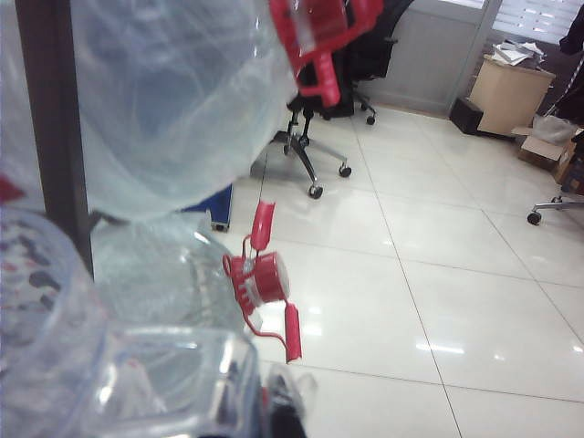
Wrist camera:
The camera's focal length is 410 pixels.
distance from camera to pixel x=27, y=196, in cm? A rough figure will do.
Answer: Roughly 32 cm.
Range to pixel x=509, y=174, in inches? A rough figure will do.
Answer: Roughly 111 in.
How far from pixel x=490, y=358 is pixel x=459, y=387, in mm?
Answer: Roughly 193 mm.
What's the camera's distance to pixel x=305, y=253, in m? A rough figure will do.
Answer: Roughly 1.59 m.
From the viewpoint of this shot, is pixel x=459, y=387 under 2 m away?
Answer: Yes.
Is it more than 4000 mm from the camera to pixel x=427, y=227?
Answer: No.
